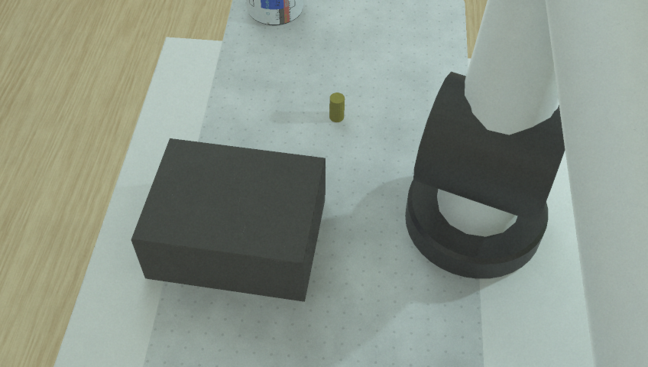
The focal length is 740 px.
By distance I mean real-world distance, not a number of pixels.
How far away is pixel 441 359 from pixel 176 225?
0.273 meters

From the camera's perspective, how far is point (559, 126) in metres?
0.627

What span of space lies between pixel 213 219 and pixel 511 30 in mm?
312

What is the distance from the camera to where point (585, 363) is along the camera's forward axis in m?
0.682

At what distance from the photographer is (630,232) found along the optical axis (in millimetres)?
451

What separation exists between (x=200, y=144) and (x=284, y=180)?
9.7 centimetres

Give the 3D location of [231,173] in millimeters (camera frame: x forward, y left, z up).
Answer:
(726, 90, 10)

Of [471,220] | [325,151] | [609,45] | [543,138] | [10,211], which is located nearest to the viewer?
[609,45]

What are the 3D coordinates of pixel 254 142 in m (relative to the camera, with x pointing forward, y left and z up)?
(0.843, 0.078, 0.046)

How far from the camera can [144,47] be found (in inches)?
71.69

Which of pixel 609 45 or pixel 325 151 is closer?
pixel 609 45

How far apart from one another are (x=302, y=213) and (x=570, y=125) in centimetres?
28.0

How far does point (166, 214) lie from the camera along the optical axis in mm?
695

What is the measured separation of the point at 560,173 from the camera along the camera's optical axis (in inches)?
32.21

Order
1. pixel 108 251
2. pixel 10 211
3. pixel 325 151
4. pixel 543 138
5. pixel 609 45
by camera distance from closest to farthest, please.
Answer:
1. pixel 609 45
2. pixel 543 138
3. pixel 108 251
4. pixel 325 151
5. pixel 10 211

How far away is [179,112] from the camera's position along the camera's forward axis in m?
0.871

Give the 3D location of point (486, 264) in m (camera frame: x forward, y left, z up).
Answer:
(0.711, -0.155, -0.078)

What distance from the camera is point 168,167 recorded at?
0.729 metres

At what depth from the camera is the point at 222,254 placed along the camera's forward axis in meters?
0.673

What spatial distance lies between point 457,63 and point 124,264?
468 mm

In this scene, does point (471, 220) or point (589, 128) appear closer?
point (589, 128)

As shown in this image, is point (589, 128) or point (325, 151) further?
point (325, 151)

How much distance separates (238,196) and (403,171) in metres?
0.204
